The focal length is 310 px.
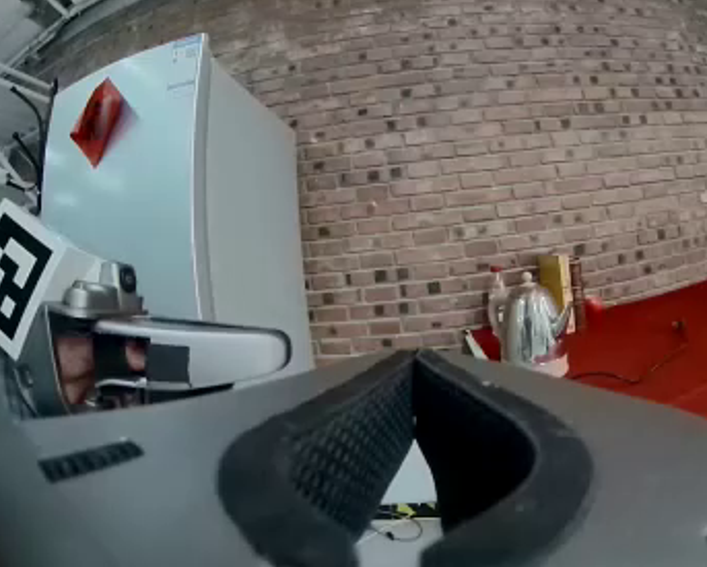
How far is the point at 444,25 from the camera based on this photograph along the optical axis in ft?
2.839

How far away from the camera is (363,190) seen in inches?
40.76

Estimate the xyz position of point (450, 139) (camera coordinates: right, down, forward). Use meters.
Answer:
(0.324, -0.486, 0.941)

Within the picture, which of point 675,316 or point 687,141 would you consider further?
point 687,141

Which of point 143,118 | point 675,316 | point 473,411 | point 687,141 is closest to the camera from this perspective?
point 473,411

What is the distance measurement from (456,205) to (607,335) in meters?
0.621

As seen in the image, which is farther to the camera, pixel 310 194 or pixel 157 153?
pixel 310 194

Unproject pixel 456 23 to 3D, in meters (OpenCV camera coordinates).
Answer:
(0.360, -0.963, 0.853)

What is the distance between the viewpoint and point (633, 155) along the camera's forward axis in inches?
31.25

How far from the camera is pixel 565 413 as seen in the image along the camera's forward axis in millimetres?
67

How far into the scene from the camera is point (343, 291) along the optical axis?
1108 millimetres

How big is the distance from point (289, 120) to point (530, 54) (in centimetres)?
95.9

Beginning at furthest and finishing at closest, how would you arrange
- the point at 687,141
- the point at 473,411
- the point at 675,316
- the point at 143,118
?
the point at 687,141 > the point at 675,316 > the point at 143,118 > the point at 473,411

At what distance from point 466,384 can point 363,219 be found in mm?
992

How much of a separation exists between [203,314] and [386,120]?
841mm

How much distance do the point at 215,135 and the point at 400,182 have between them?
2.049 feet

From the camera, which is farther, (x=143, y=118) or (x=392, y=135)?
(x=392, y=135)

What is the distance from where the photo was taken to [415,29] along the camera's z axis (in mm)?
892

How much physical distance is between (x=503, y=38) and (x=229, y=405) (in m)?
1.321

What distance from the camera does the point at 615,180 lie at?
831 mm

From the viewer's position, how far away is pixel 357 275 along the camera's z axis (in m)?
1.087

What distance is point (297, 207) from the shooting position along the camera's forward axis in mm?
1018

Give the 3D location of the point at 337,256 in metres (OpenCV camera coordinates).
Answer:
(-0.058, -0.091, 1.093)
